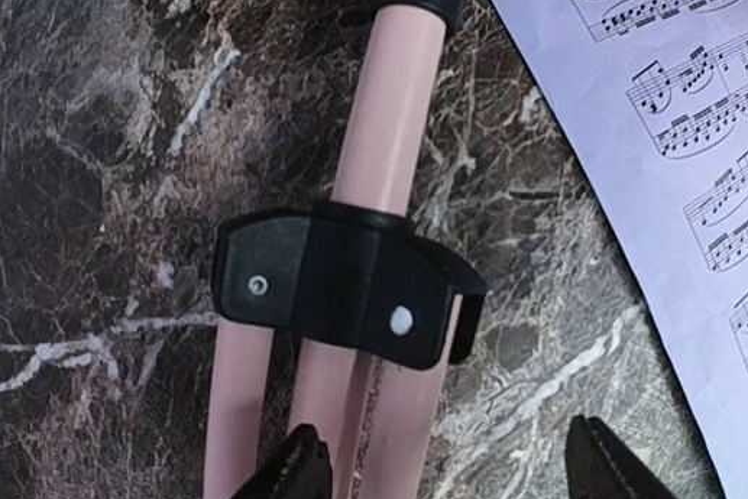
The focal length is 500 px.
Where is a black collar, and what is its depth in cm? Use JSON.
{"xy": [343, 297], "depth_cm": 10.1}
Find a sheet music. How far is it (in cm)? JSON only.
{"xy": [712, 154], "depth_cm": 16.3}
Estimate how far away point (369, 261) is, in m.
0.102
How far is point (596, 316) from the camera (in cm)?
15.6
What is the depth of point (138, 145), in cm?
15.0
